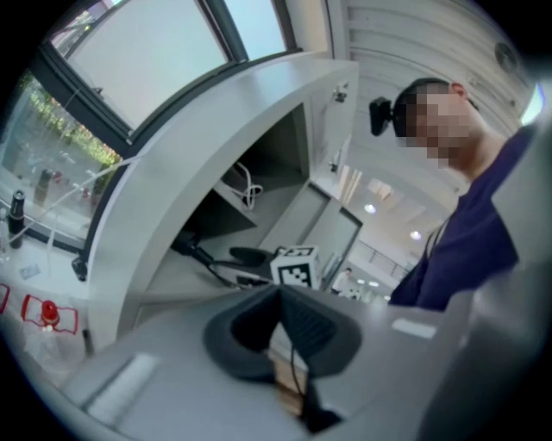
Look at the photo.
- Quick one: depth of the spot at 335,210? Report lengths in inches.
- 15.4 inches.
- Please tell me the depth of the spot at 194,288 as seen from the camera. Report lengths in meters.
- 0.232 meters.
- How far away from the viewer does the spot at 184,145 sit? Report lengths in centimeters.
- 17.2 centimeters.
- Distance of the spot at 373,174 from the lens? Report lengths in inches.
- 57.0 inches.
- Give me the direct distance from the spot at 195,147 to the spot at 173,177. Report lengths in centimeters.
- 5.2 centimeters.
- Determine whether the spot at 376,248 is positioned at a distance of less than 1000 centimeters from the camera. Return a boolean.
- True
